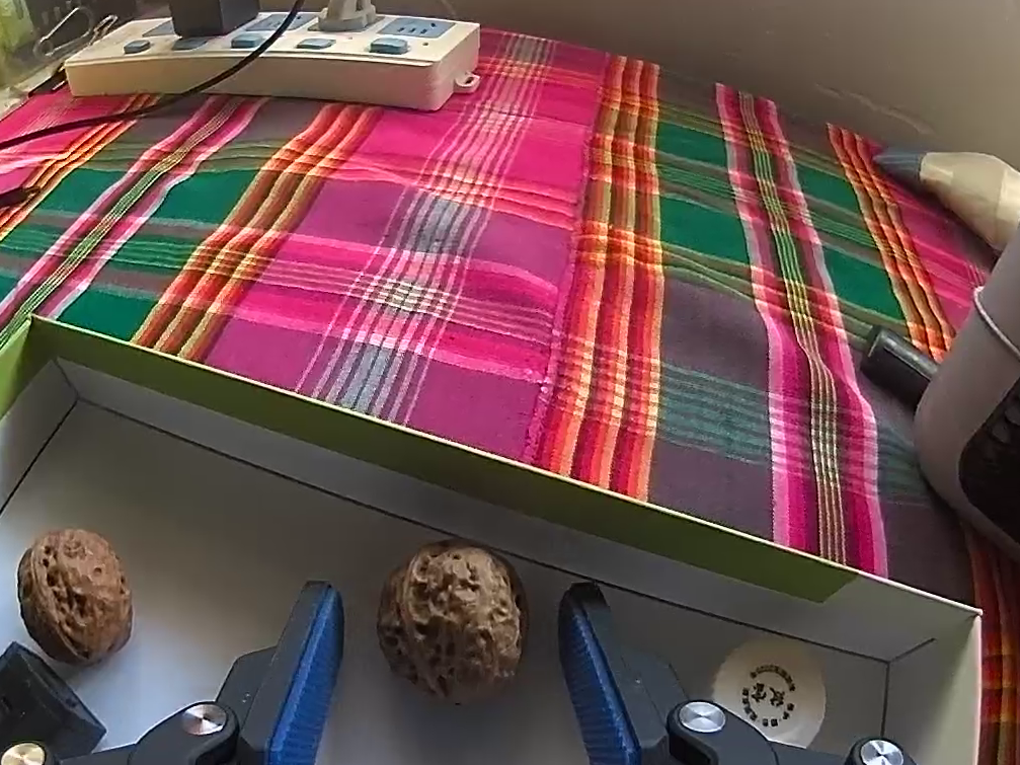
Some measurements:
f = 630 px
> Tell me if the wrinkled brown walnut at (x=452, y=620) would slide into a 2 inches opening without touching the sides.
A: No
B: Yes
B: Yes
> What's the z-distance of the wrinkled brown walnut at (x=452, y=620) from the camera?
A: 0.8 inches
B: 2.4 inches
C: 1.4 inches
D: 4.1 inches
D: 4.1 inches
